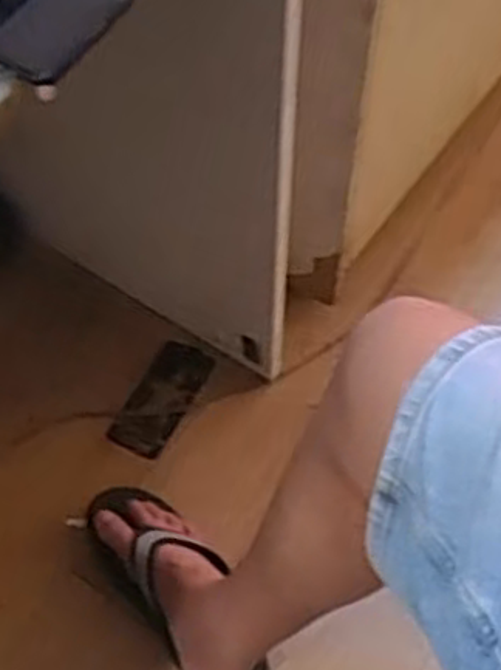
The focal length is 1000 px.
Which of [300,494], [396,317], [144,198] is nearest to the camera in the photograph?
[396,317]

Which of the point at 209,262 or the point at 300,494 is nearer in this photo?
the point at 300,494

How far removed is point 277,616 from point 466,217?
702mm

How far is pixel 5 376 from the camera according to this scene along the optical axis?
3.926ft

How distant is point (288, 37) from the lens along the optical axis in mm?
814

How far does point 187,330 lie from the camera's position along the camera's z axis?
4.219ft

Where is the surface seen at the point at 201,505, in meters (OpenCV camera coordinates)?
(-0.057, 0.201, 1.173)

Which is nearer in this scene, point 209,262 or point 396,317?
point 396,317

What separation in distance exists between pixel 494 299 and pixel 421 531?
0.833 metres

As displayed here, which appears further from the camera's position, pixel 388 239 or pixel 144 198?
pixel 388 239

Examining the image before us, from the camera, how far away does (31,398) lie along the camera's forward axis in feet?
3.923

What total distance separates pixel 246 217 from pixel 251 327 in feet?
0.572

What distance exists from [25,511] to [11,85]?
752mm

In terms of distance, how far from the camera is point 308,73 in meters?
0.960

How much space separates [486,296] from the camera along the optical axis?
1.372 meters

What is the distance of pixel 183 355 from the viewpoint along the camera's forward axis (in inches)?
49.25

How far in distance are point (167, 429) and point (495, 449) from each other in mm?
680

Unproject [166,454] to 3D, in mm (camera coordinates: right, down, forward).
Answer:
(-101, 143, 1192)

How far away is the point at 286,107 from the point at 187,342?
50.4cm

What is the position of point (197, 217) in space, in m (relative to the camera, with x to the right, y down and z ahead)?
(-0.058, -0.123, 1.074)

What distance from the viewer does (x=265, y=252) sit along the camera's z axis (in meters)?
1.094

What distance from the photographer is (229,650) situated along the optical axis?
0.938 metres

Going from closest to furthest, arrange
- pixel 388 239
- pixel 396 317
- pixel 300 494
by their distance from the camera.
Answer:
pixel 396 317 < pixel 300 494 < pixel 388 239
